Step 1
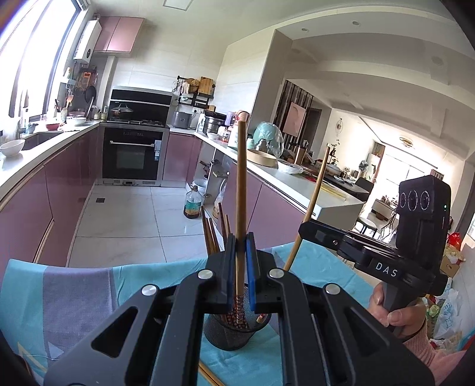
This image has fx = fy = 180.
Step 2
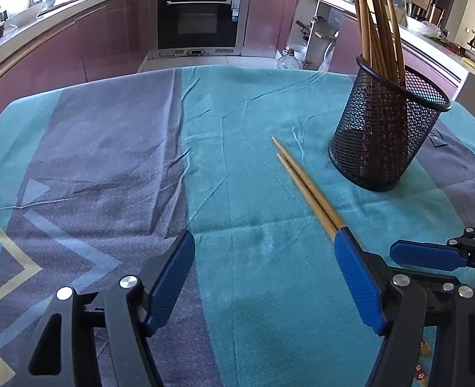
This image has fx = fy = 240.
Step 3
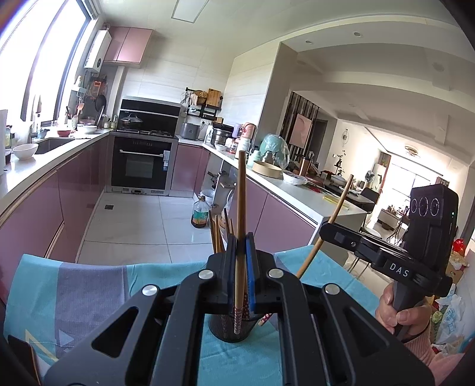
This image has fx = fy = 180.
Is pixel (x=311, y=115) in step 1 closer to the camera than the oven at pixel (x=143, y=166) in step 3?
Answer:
no
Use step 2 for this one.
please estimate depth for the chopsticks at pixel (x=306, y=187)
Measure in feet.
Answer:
0.6 ft
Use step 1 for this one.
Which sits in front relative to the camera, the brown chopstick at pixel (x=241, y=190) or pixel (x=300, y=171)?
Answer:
the brown chopstick at pixel (x=241, y=190)
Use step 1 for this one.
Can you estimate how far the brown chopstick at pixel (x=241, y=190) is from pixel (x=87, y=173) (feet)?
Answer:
6.3 ft
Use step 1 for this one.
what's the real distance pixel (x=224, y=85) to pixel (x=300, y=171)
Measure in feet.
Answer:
5.8 ft
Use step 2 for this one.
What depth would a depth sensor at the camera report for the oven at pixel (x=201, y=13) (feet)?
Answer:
5.3 ft
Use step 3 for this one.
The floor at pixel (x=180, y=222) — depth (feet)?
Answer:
5.8 ft
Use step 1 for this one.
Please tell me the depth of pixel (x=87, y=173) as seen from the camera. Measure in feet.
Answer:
4.3 ft
